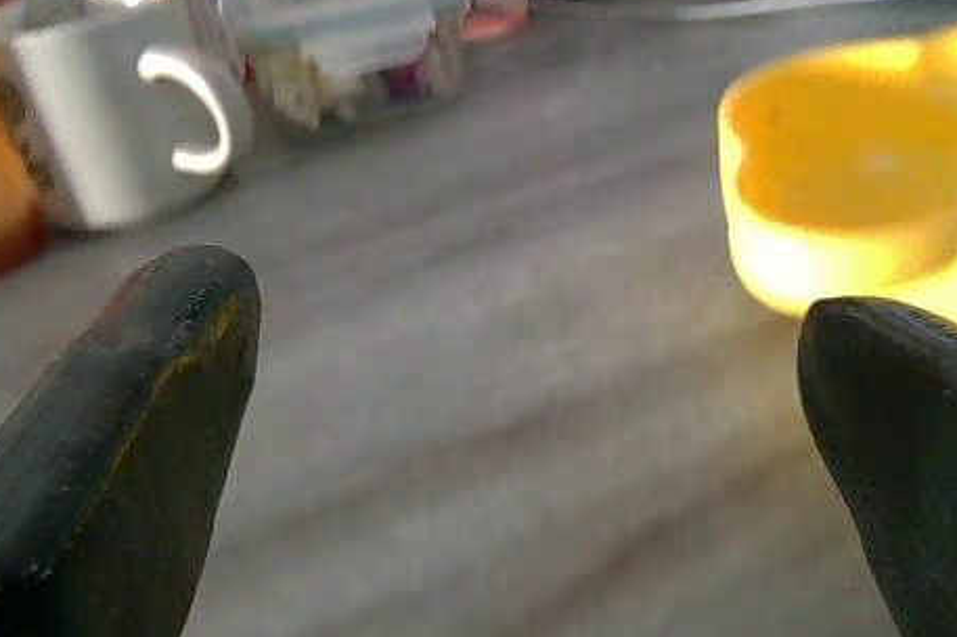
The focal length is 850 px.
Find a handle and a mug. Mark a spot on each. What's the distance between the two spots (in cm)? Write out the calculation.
Handle: at (172, 66), depth ~ 31.3 cm
Mug: at (126, 120), depth ~ 32.2 cm
Offset in the image plane ~ 2.8 cm
Depth offset = 32.2 - 31.3 = 0.9 cm
Straight-line distance = sqrt(offset in the image plane**2 + depth offset**2) = sqrt(2.8**2 + 0.9**2) = 2.9 cm
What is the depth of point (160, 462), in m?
0.070
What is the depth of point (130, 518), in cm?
6.5
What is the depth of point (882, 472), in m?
0.084
